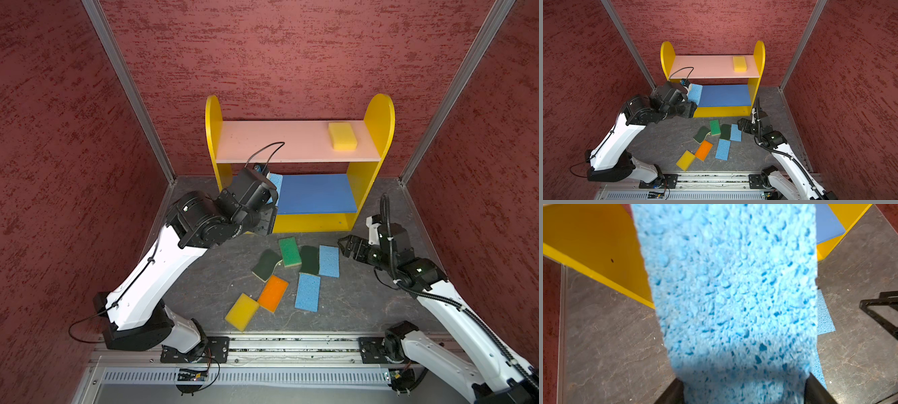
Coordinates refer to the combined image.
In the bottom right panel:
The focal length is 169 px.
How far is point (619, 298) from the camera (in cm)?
52.0
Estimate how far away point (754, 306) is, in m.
0.078
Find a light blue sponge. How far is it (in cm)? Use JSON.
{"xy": [727, 258], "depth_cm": 7.2}
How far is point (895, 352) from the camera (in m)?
0.470
